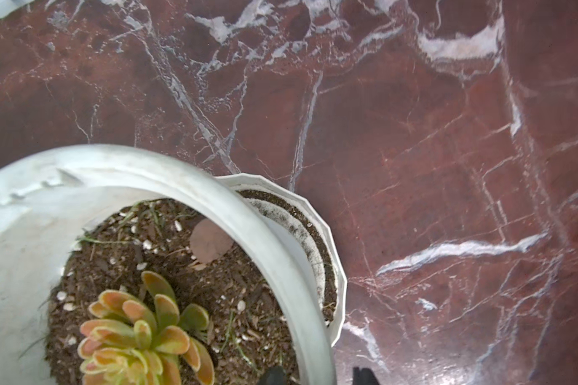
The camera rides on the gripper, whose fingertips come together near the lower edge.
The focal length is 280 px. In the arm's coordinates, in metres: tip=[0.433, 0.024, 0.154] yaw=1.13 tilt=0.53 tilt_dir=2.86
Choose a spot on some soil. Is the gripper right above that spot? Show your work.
Soil: at (224, 304)
Where the gripper would land: (318, 382)
Offset right in the picture ≈ -0.047 m
Offset up in the picture ≈ 0.016 m
Picture right, in the arm's axes = (cos(yaw), sin(yaw)) = (cos(1.13), sin(1.13)) = (0.427, 0.904)
Picture up, in the arm's axes = (-sin(yaw), cos(yaw)) = (-0.904, 0.427)
Move = offset right × picture right + offset up × picture up = -0.047 × (0.427, 0.904) + 0.016 × (-0.904, 0.427) = (-0.035, -0.036) m
Goal = tip + move = (0.433, 0.024) + (-0.035, -0.036) = (0.398, -0.012) m
Length of the move = √((-0.035)² + (-0.036)²) = 0.050 m
Lined up (within 0.02 m)? 0.050 ≥ 0.02, so no
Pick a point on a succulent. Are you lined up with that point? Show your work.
Succulent: at (141, 344)
Where the gripper would land: (318, 382)
Offset right in the picture ≈ -0.076 m
Offset up in the picture ≈ 0.003 m
Picture right, in the arm's axes = (cos(yaw), sin(yaw)) = (cos(1.13), sin(1.13)) = (0.427, 0.904)
Picture up, in the arm's axes = (-sin(yaw), cos(yaw)) = (-0.904, 0.427)
Move = offset right × picture right + offset up × picture up = -0.076 × (0.427, 0.904) + 0.003 × (-0.904, 0.427) = (-0.035, -0.067) m
Goal = tip + move = (0.433, 0.024) + (-0.035, -0.067) = (0.398, -0.043) m
Length of the move = √((-0.035)² + (-0.067)²) = 0.076 m
Lined up (within 0.02 m)? 0.076 ≥ 0.02, so no
